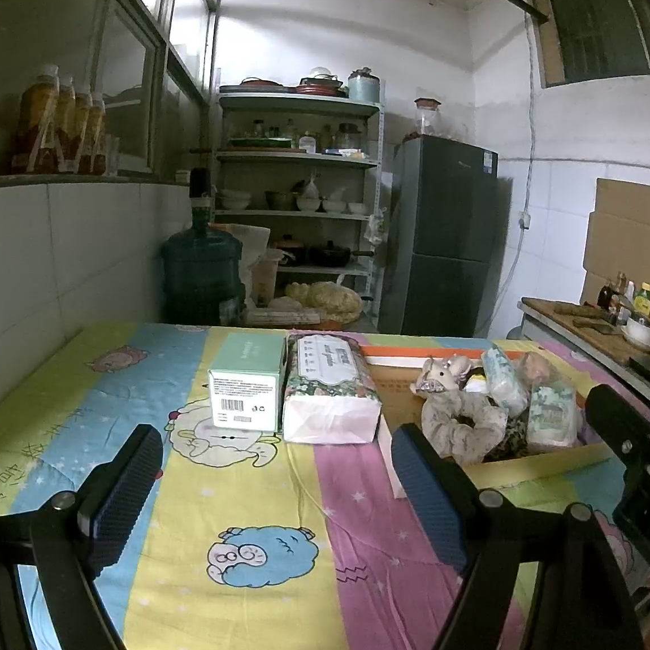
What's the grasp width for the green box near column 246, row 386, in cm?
6.9 cm

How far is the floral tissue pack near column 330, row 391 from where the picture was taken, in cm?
29.5 cm

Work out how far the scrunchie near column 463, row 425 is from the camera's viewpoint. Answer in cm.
29.5 cm

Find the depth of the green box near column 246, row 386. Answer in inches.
12.2 in

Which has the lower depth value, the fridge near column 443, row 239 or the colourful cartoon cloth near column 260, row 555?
the colourful cartoon cloth

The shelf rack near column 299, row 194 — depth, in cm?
200.2 cm

